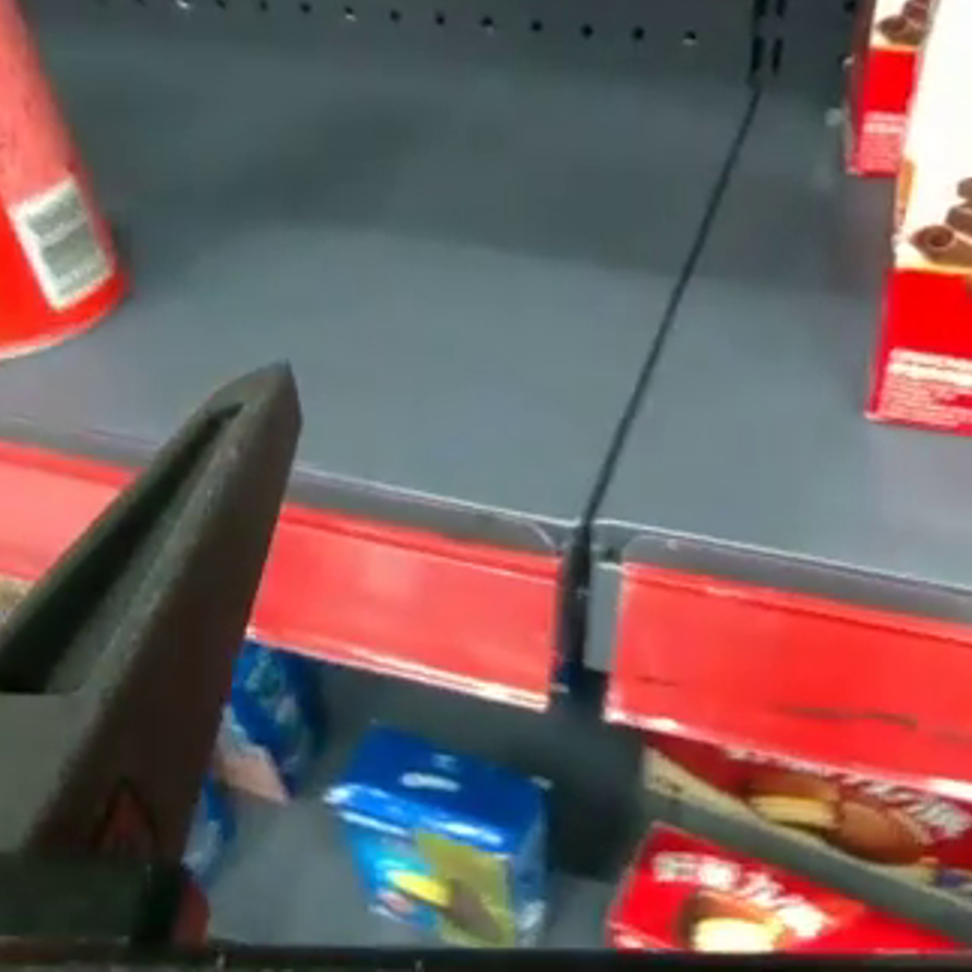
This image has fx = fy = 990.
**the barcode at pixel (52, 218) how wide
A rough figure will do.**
2 centimetres

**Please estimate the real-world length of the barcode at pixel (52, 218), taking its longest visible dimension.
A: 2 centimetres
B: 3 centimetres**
B

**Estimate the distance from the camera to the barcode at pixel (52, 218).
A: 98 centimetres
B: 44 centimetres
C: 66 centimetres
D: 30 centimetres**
D

